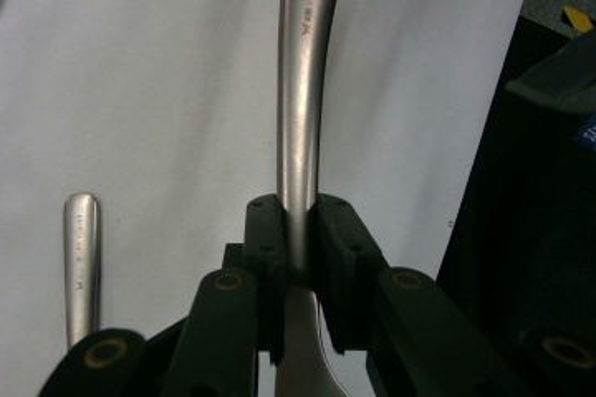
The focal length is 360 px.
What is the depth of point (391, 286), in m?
0.064
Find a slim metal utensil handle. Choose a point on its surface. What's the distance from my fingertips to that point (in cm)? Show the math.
Where the fingertips would meet: pixel (297, 222), depth ≈ 11.4 cm
Slim metal utensil handle: pixel (81, 234), depth ≈ 14.5 cm
Forward = object depth - fingertip depth = 14.5 - 11.4 = 3.1 cm
Right of the fingertips ≈ -8.4 cm
Down from the fingertips ≈ 0.7 cm
Total distance = √(forward² + right² + down²) = √(3.1² + (-8.4)² + 0.7²) = 9.0 cm
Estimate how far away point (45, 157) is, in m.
0.145
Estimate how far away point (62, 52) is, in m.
0.147
